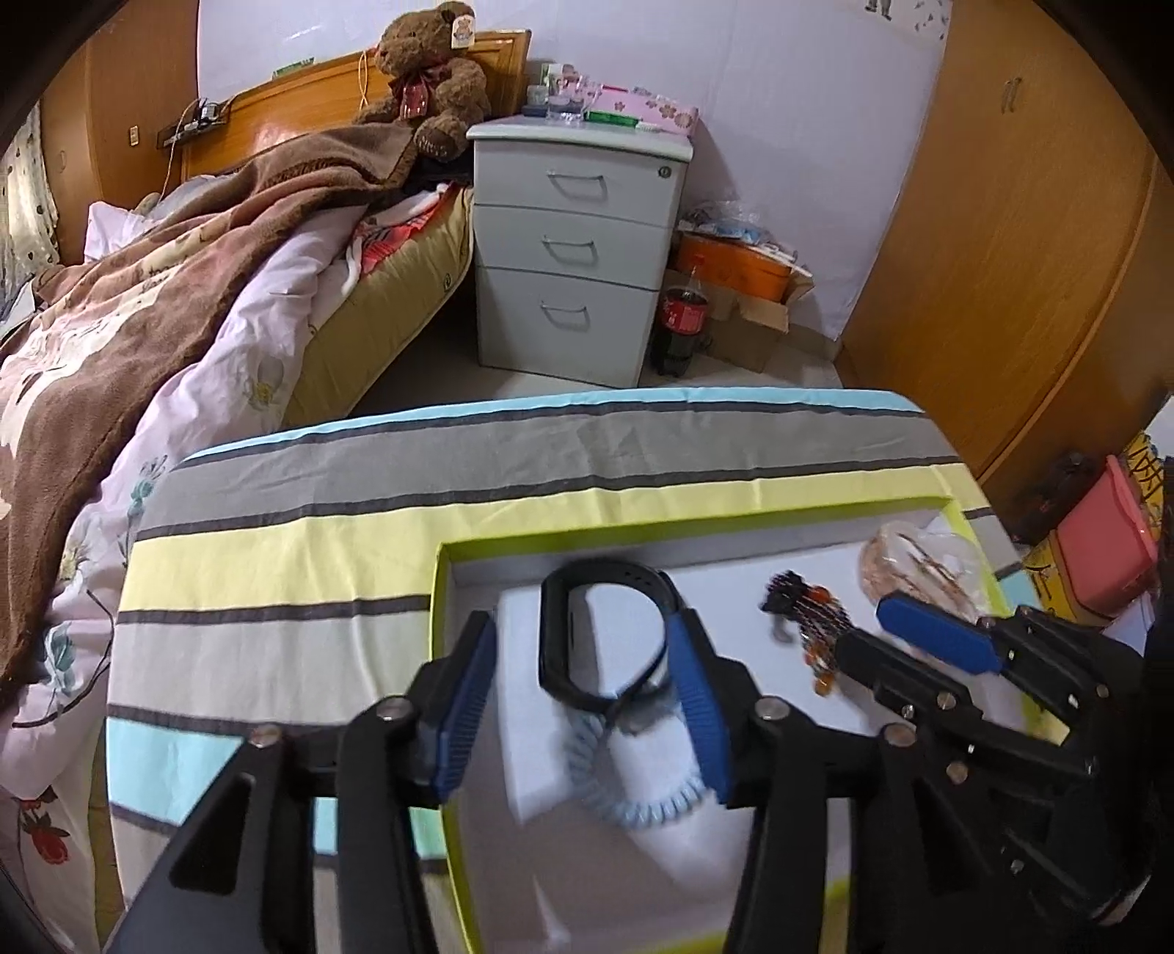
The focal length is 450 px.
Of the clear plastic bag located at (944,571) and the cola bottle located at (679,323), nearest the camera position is the clear plastic bag.
